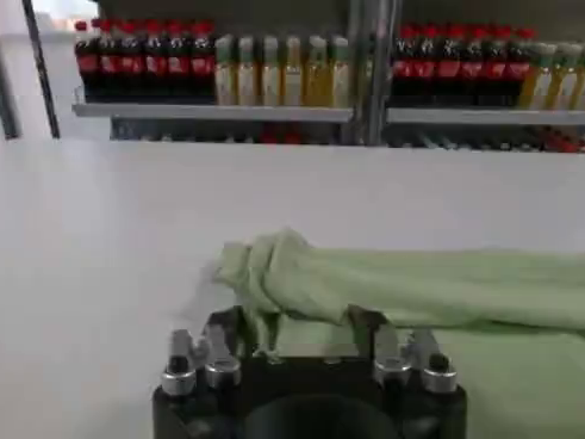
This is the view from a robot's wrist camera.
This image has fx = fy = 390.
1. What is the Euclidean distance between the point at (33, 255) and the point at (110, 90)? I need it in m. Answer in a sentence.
Measured in 3D, the distance from the point at (33, 255) to the point at (110, 90) is 1.122 m.
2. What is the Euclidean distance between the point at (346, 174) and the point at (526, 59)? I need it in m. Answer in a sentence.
Measured in 3D, the distance from the point at (346, 174) to the point at (526, 59) is 1.101 m.
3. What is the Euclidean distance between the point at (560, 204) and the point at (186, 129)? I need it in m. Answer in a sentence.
Measured in 3D, the distance from the point at (560, 204) to the point at (186, 129) is 1.310 m.
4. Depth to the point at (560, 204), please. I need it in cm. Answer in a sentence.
Along the camera's viewing axis, the point at (560, 204) is 41.7 cm out.
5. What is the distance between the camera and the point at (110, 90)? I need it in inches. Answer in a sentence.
In camera coordinates, the point at (110, 90) has a depth of 48.8 in.
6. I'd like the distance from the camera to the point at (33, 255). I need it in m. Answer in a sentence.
From where the picture was taken, the point at (33, 255) is about 0.286 m away.
